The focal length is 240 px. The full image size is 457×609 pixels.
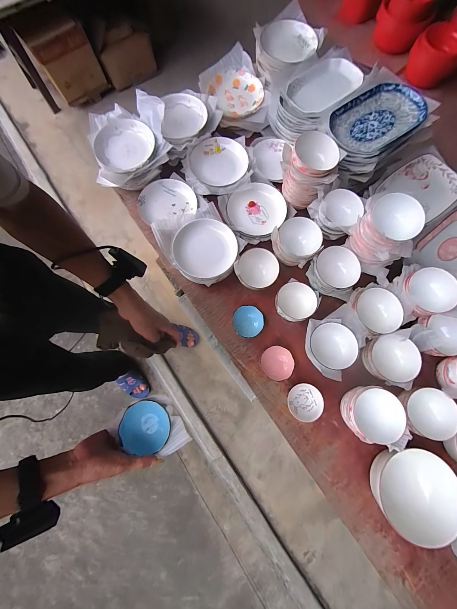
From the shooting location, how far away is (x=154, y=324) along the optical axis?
0.509 m

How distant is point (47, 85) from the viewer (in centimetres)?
148.5

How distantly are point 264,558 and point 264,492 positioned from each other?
0.232m

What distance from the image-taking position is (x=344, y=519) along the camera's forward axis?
626mm

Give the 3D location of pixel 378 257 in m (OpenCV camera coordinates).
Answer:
(0.405, -0.127, 0.649)

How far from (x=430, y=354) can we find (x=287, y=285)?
0.446 metres

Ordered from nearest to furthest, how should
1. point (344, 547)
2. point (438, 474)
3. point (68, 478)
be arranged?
1. point (68, 478)
2. point (438, 474)
3. point (344, 547)

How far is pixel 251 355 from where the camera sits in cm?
73.3

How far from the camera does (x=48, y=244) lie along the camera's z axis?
1.251 ft

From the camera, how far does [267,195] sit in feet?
2.703

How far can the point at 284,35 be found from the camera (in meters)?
0.905

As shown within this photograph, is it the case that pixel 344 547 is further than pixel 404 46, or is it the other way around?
pixel 404 46

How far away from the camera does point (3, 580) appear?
0.949 metres

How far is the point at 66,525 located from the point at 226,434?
29.14 inches

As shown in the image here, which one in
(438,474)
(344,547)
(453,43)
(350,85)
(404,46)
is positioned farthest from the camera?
(404,46)

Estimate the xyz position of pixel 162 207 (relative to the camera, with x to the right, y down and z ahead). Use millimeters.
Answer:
(-231, -337, 835)

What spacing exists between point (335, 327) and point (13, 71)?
8.213ft

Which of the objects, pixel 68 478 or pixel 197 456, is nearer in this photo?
pixel 68 478

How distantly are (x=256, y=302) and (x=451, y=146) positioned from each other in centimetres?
204.0

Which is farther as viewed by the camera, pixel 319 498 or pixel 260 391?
pixel 319 498

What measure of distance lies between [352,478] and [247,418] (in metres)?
0.546

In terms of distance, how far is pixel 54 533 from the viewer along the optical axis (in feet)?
3.237

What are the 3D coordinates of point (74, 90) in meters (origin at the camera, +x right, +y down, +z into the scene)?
(-0.942, -1.308, 1.470)
